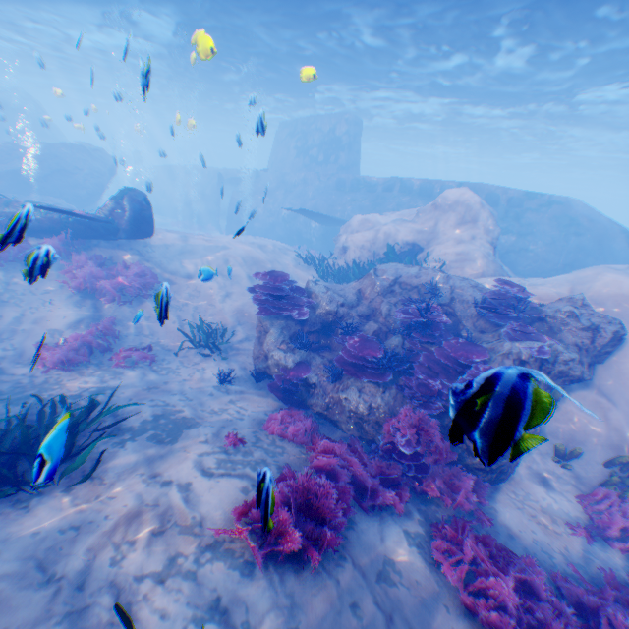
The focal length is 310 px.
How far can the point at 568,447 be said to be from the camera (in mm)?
7305

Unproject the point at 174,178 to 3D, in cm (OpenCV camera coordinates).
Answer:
(-1553, -1509, 3488)

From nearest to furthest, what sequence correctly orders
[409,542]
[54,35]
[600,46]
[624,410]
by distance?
[409,542] → [624,410] → [600,46] → [54,35]

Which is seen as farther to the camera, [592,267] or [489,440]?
[592,267]

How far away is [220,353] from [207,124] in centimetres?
5509

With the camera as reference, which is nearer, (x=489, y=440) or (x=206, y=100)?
(x=489, y=440)

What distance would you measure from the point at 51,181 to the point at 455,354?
2694cm

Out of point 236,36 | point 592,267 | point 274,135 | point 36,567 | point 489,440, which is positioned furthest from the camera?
point 274,135

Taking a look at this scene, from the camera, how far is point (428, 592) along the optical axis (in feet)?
13.1

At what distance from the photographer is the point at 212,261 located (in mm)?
12867

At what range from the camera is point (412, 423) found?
5.88m

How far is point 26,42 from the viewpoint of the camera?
957 inches

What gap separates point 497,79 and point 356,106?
1354cm

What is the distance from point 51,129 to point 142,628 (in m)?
47.3

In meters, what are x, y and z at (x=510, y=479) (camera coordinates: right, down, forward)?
(4.23, 3.55, 6.78)

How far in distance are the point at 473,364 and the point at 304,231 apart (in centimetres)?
2072

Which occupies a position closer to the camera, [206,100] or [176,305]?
[176,305]

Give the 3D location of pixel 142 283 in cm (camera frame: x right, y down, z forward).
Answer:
(-599, -107, 1091)

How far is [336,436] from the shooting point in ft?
23.1

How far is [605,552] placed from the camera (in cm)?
550

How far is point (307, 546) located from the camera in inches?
142

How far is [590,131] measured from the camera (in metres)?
27.0

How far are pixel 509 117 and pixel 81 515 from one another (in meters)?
35.1
